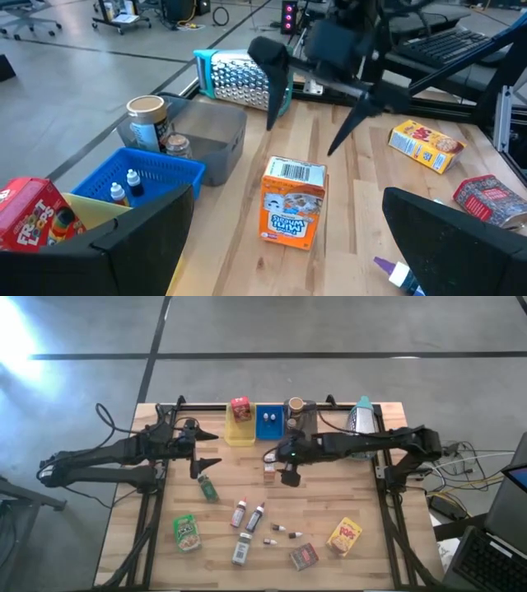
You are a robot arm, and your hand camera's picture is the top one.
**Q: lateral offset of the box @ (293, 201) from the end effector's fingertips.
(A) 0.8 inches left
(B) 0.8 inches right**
(B) 0.8 inches right

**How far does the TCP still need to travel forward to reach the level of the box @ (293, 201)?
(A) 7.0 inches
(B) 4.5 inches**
(A) 7.0 inches

